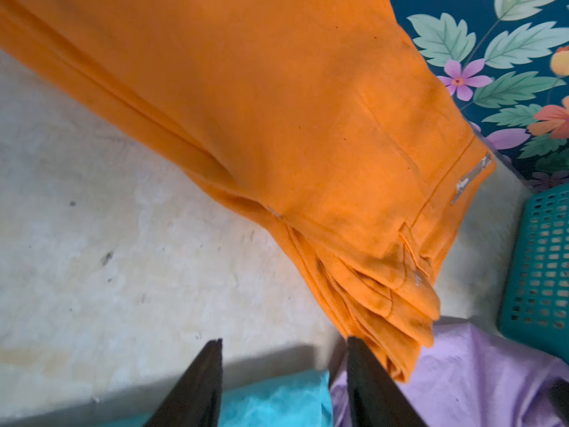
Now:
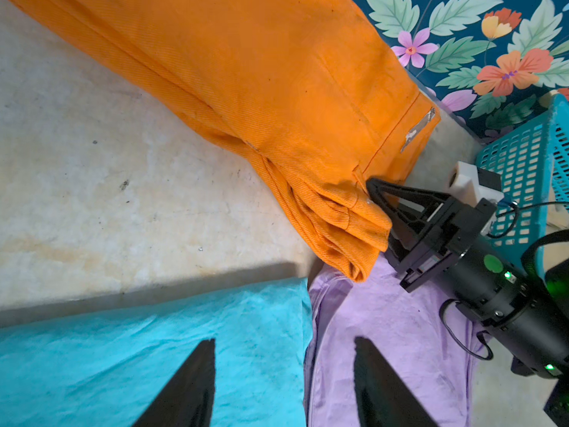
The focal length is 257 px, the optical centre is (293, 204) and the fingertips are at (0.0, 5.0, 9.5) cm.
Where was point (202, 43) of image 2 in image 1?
[214, 82]
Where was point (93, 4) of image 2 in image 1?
[77, 36]
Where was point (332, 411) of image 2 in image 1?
out of view
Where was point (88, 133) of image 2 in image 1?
[65, 192]
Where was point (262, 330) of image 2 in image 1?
out of view
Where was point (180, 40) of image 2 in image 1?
[185, 78]
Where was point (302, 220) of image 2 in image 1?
[333, 300]
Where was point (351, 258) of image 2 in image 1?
[391, 355]
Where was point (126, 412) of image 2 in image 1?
out of view
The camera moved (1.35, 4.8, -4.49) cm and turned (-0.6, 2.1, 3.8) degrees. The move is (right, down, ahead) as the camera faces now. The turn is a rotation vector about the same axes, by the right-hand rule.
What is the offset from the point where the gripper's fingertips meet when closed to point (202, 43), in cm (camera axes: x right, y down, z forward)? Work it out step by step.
In image 1: (214, 82)
Lens distortion: small, but non-square pixels can throw off triangulation
Depth by eye ≈ 18.9 cm
Right of the camera ≈ -6.7 cm
Down from the camera ≈ -11.1 cm
From the fingertips = (right, down, depth) − fingertips = (-6.7, -11.1, 18.9) − (0.0, 5.0, 9.5) = (-6.7, -16.1, 9.4) cm
Between the fingers? no
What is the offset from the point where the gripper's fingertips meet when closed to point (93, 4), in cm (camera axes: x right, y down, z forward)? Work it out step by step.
In image 1: (77, 36)
Lens distortion: small
Without the rotation = (77, 36) rotated by (0.6, -2.1, -3.8) degrees = (47, 42)
Disparity in x = 47 − 93 = -46 px
Pixels from centre = 47 − 293 = -246 px
Depth = (focal length × move right − pixels from centre × move ahead) ÷ disparity = (257 × 1.35 − (-246) × (-4.49)) ÷ (-46) = (346.95 − 1104.54) ÷ (-46) = -757.59 ÷ (-46) = 16.5 cm
Right of the camera ≈ -12.9 cm
Down from the camera ≈ -12.1 cm
From the fingertips = (right, down, depth) − fingertips = (-12.9, -12.1, 16.5) − (0.0, 5.0, 9.5) = (-12.9, -17.1, 7.0) cm
Between the fingers? no
